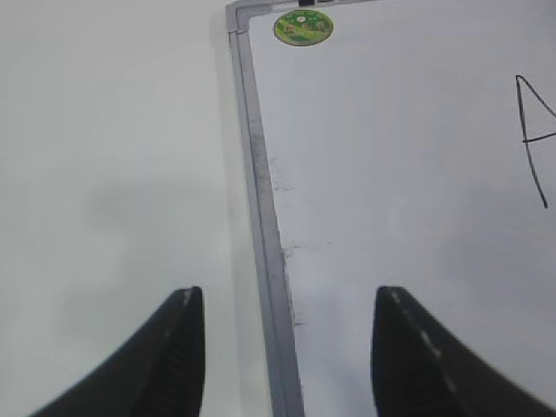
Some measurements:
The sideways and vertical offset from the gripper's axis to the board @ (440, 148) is 11cm right and 4cm down.
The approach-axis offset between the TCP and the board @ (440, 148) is 28cm.
